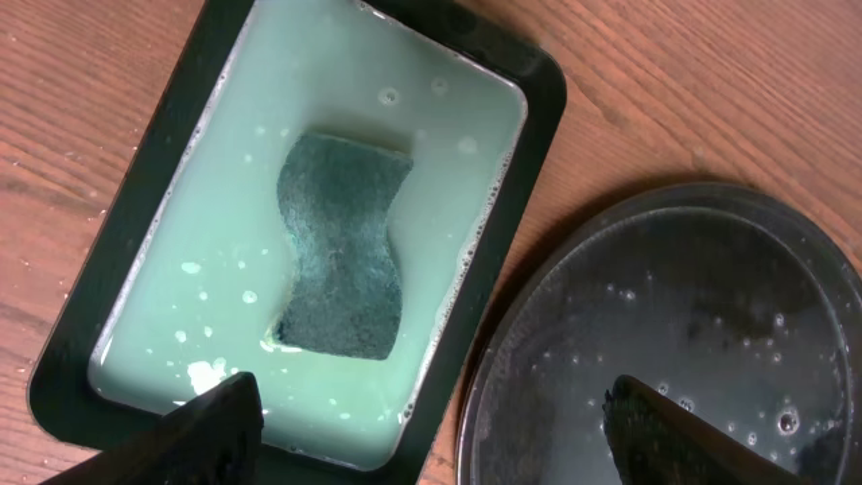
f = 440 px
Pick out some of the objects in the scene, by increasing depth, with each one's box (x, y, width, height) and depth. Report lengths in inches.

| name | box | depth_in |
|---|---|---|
| black rectangular tray | [28, 0, 538, 485] | 8.2 |
| green sponge | [273, 132, 139, 228] | 8.9 |
| black round plate | [458, 185, 404, 300] | 12.9 |

